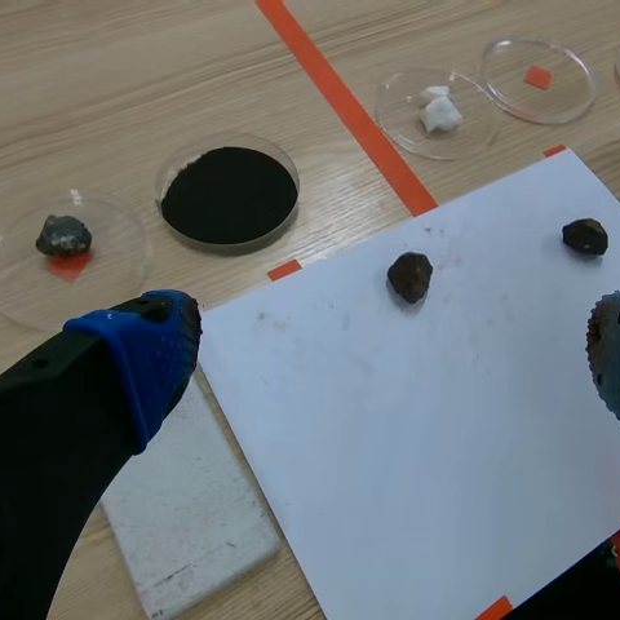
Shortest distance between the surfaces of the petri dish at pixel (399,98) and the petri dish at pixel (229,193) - 0.074 m
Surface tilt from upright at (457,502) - 87°
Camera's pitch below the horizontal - 64°
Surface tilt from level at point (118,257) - 14°
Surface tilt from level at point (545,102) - 1°
